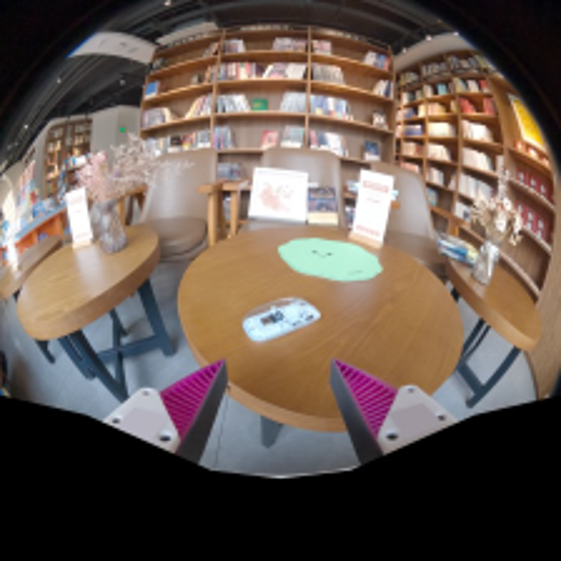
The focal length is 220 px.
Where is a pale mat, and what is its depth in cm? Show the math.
Position in the image: (331, 261)
Endpoints: (280, 254), (378, 264)
Span in the image = sqrt((378 - 280)**2 + (264 - 254)**2) = 99 px
True span ~ 23.9 cm
Depth = focal length * true span / span in the image = 220 * 23.9 / 99 = 53.1 cm
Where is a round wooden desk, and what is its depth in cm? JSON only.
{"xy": [376, 314], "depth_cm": 34.2}
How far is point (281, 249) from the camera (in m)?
0.54
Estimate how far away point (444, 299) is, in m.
0.39
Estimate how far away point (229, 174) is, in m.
1.90
